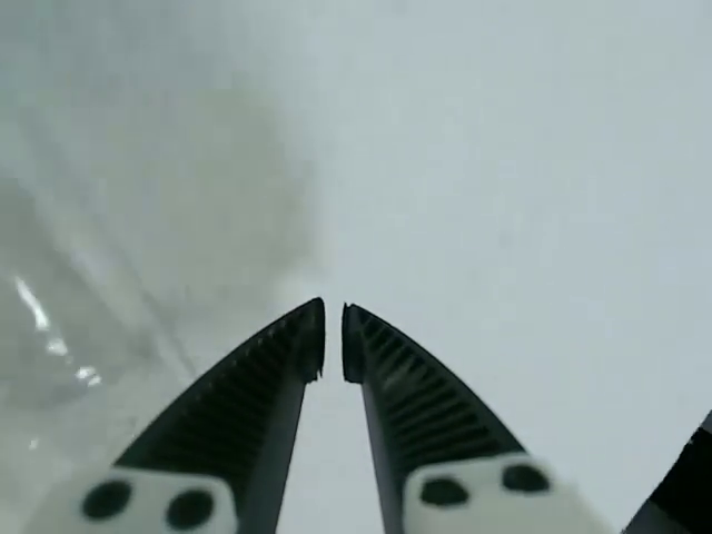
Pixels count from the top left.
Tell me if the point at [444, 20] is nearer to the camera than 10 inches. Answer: Yep.
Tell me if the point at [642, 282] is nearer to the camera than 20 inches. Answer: Yep.
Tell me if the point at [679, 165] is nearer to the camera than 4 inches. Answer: Nope.
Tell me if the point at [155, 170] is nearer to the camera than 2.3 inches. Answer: Nope.
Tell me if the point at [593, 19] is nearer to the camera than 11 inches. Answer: Yep.
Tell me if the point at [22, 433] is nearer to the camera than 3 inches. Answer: Nope.
